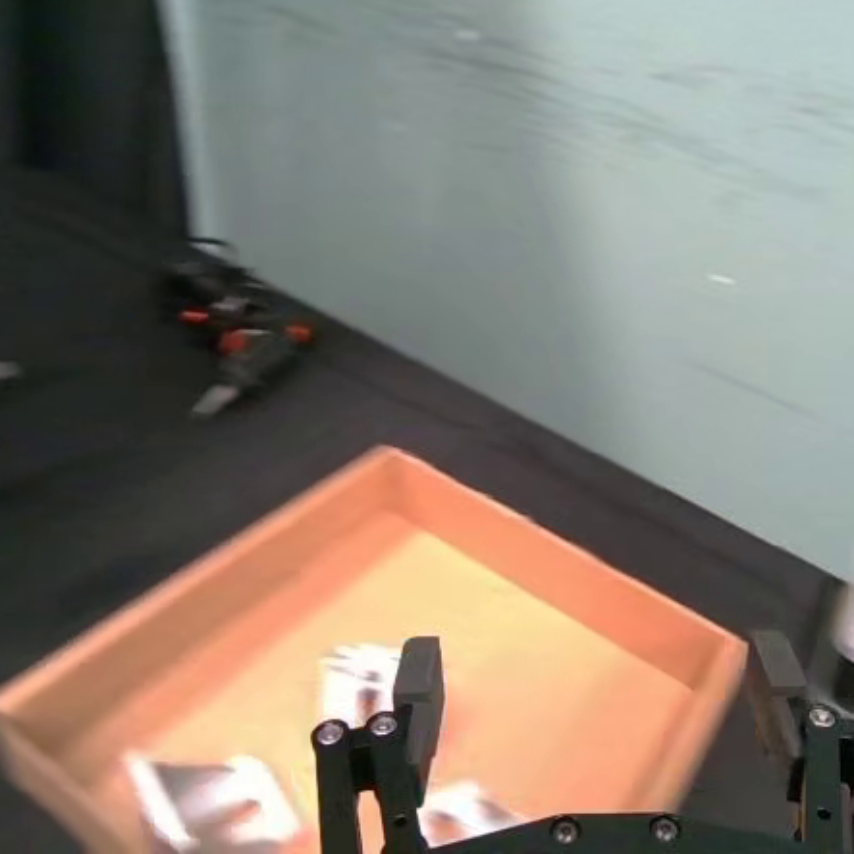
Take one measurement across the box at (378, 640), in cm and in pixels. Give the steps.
Physical size ≈ 25.9 cm
Endpoints: (34, 668), (697, 615)
Size in the image = √((697 - 34)² + (668 - 615)²) = 665 px
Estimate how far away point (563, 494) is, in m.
0.456
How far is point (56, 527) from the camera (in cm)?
36.3
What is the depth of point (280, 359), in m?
0.496
